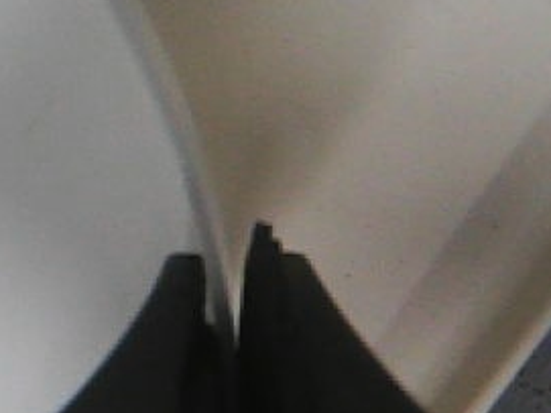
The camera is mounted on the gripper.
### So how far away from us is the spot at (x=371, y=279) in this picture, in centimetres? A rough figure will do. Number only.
18

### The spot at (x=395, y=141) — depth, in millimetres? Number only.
175

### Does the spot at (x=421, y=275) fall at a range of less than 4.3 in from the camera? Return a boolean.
false

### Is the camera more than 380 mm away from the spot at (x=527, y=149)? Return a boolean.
false

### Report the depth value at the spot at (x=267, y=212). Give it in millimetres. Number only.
179

